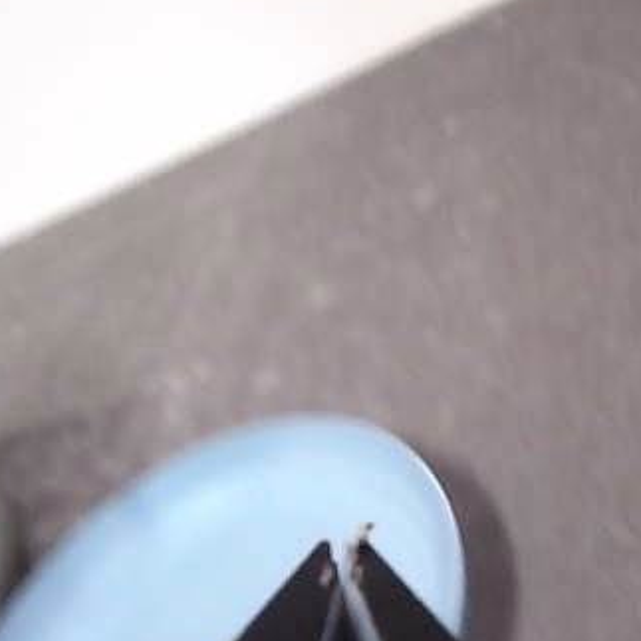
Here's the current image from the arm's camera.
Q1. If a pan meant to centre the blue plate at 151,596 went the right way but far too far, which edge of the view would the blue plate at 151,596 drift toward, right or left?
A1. Right.

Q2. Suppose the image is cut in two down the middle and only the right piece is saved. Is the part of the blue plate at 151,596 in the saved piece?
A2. No.

